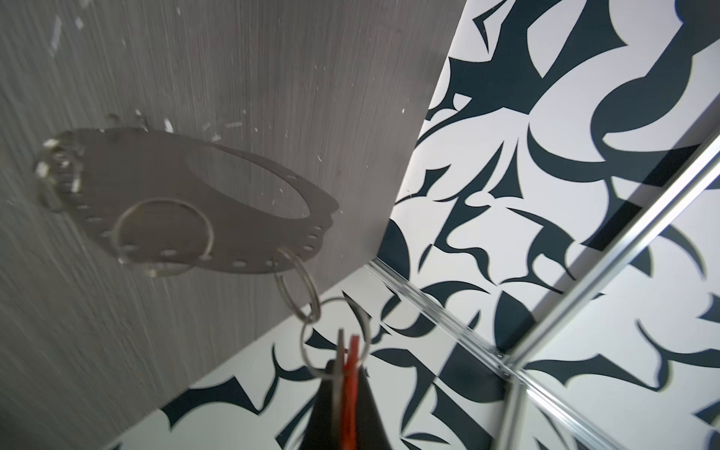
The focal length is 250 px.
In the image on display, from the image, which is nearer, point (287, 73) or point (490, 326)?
point (287, 73)

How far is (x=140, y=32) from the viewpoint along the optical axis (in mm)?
171

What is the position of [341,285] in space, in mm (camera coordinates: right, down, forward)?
(-16, 143, 661)

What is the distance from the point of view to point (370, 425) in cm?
6.4

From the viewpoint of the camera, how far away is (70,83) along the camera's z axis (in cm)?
16.0

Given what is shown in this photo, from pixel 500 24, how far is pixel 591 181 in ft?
0.992

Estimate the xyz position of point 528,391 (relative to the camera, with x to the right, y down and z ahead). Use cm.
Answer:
(43.3, 36.5, 59.7)

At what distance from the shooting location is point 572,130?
1.416ft

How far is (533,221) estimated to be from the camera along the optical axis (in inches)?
20.12

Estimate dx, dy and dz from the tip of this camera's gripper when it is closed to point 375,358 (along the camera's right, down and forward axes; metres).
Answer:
(0.069, 0.244, 0.511)

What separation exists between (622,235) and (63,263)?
0.725 metres

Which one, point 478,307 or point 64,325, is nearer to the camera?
point 64,325

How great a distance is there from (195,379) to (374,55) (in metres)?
0.527

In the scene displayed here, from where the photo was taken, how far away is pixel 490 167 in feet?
1.742

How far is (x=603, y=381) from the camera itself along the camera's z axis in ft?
1.687

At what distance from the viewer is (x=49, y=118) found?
0.160 m

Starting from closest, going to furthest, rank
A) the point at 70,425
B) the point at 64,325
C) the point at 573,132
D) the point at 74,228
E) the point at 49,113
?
the point at 49,113
the point at 74,228
the point at 64,325
the point at 70,425
the point at 573,132

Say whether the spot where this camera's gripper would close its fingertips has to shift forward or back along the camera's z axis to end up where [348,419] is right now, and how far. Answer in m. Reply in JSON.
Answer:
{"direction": "back", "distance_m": 0.028}

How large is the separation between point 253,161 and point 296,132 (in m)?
0.064

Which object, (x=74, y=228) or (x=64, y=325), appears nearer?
(x=74, y=228)

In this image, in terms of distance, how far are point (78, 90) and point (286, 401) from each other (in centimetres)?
53.3

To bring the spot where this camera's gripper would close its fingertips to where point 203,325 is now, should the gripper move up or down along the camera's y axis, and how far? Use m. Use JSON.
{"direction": "down", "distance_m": 0.079}

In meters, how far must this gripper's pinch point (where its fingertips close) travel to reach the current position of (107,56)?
0.233

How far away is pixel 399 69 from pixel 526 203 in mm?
356

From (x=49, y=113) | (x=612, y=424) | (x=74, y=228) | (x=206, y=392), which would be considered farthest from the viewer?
(x=612, y=424)

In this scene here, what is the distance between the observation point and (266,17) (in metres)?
0.224

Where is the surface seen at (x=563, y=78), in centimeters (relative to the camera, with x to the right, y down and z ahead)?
(35.8, -23.0, 41.6)
